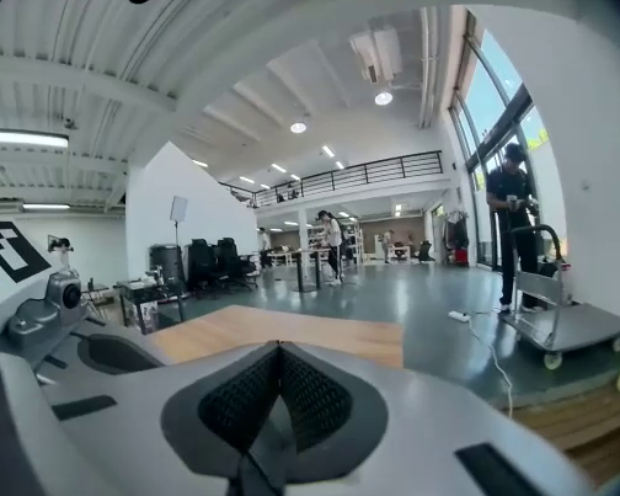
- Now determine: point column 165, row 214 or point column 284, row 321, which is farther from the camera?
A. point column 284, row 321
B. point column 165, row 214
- B
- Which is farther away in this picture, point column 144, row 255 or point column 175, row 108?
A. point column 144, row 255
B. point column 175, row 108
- A
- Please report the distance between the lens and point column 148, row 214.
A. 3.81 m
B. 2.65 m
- B
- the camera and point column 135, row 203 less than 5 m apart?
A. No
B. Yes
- B
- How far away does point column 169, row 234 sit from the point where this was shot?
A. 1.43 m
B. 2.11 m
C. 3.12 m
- C
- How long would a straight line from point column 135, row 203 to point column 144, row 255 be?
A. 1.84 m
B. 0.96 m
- B
